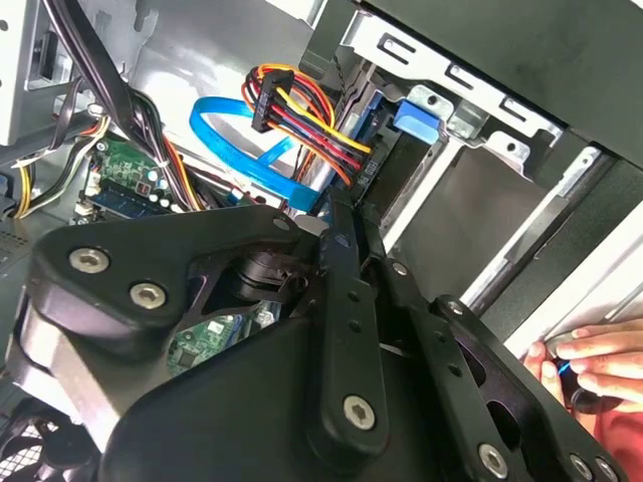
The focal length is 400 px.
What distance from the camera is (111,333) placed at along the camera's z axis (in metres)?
0.065

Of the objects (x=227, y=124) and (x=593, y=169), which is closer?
(x=593, y=169)

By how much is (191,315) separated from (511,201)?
16.2 centimetres

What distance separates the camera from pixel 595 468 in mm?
77

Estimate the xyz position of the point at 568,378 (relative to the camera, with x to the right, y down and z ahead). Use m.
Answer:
(0.237, 0.133, 0.376)

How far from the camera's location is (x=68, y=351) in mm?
65

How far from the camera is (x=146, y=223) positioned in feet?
0.276

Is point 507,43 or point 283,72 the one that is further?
point 283,72

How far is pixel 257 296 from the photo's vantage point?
0.109 meters

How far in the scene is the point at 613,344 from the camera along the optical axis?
0.347 metres

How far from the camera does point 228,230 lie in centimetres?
9.7

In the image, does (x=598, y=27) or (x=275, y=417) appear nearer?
(x=275, y=417)

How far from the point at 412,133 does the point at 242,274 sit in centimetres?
8.5

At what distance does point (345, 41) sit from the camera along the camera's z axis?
0.128 meters

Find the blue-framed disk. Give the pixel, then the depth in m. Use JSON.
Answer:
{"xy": [405, 159], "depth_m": 0.161}

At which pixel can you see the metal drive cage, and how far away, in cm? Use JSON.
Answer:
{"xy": [472, 121], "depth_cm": 14.9}

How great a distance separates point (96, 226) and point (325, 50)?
9.0 centimetres

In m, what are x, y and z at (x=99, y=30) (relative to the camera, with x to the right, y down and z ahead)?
(-0.126, -0.120, 0.226)

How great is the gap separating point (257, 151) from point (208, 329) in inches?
7.12
